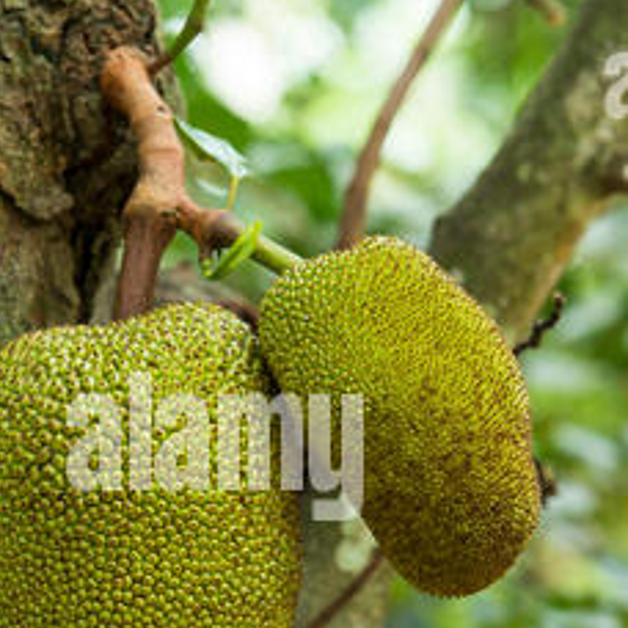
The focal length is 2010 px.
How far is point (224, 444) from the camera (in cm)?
104.4
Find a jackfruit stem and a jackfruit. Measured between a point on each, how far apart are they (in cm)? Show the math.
Jackfruit stem: at (163, 188), depth ≈ 112.7 cm
Jackfruit: at (122, 585), depth ≈ 100.9 cm
Difference across the image ≈ 21.7 cm
Depth difference = 112.7 − 100.9 = 11.8 cm
Distance = √(difference across the image² + depth difference²) = √(21.7² + 11.8²) = 24.7 cm
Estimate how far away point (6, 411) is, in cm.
103.4
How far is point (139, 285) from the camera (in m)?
1.129
